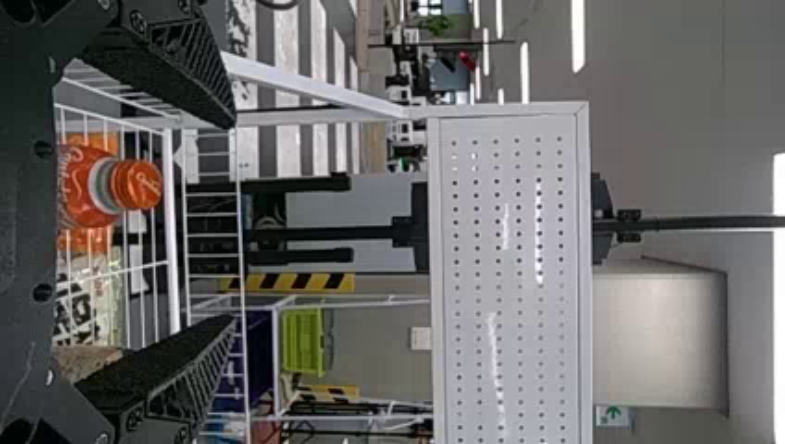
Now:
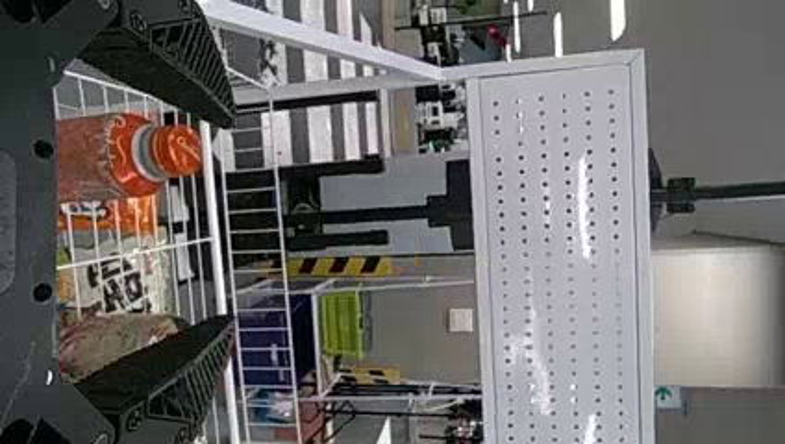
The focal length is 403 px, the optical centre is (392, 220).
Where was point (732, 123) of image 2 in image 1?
[677, 157]
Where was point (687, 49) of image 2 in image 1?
[639, 86]
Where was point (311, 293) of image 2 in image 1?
[272, 309]
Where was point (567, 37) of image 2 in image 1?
[533, 66]
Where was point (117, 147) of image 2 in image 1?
[73, 180]
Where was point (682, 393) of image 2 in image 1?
[630, 413]
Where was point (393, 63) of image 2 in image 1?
[360, 103]
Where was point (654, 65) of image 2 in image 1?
[610, 99]
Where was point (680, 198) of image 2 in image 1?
[629, 228]
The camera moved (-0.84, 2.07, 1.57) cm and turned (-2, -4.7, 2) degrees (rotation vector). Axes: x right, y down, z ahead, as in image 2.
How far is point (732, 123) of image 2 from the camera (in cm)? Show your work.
Match in image 1: (677, 157)
Lens distortion: small
Corrected for the turn = (677, 157) rotated by (2, 4.7, -2) degrees = (729, 127)
Disparity in y = 127 - 123 = 4 px, too small to triangulate
Estimated depth ≈ 224.0 cm
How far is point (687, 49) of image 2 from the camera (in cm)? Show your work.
Match in image 1: (639, 86)
Lens distortion: small
Corrected for the turn = (639, 86) rotated by (2, 4.7, -2) degrees = (685, 52)
Disparity in y = 52 - 49 = 3 px, too small to triangulate
Estimated depth ≈ 265.9 cm
